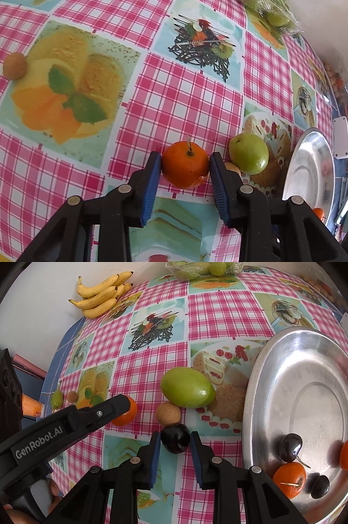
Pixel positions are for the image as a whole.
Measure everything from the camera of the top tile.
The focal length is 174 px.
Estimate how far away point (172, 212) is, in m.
0.138
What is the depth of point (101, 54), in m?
0.147
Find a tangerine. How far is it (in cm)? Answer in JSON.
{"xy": [185, 164], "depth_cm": 11.7}
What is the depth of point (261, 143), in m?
0.160
